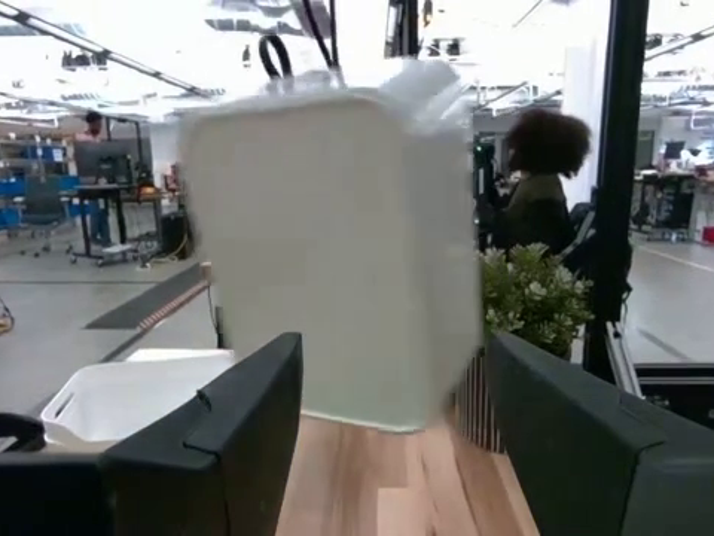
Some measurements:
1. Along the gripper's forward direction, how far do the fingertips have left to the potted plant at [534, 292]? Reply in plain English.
The approach depth from the fingertips to the potted plant at [534, 292] is about 38.6cm.
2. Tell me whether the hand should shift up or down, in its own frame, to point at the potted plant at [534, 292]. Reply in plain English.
To aim directly at the potted plant at [534, 292], the end effector must shift, in its own frame, down.
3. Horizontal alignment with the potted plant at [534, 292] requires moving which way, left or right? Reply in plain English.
To bring the tool in line with the potted plant at [534, 292], nudge it right.
